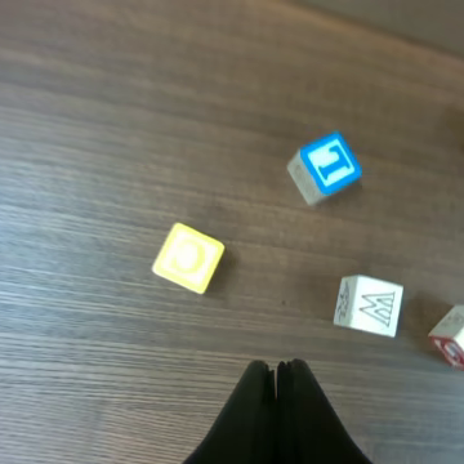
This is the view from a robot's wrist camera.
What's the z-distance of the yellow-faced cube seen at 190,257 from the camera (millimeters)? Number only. 239
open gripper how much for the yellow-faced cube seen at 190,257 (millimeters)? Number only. 33
